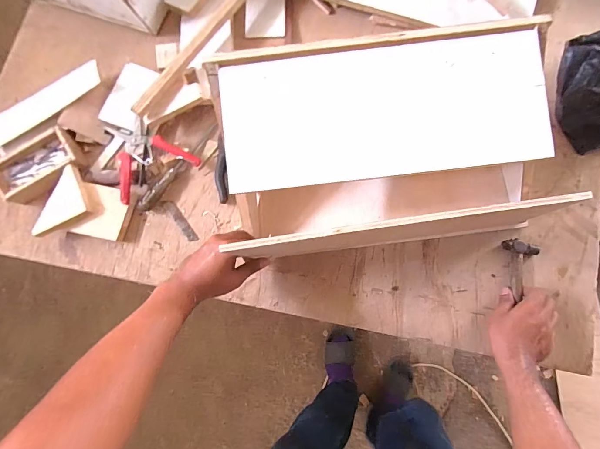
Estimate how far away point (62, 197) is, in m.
0.584
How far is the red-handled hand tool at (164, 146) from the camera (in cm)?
63.4
